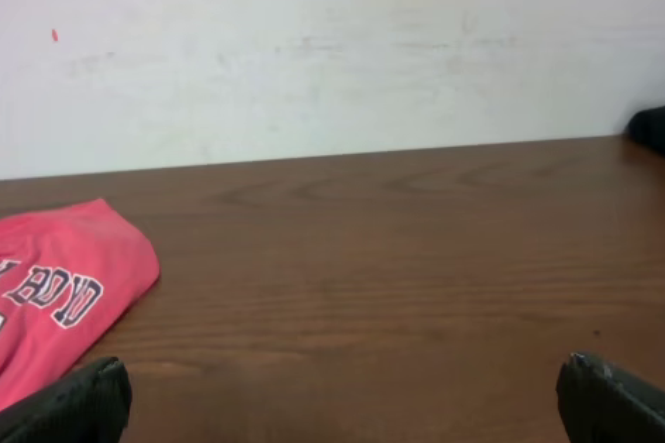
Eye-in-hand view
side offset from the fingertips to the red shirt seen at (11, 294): 10 inches left
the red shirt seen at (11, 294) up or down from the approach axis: down
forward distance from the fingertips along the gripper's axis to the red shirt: 9 inches
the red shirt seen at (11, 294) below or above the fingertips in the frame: above
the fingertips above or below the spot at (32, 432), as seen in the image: above
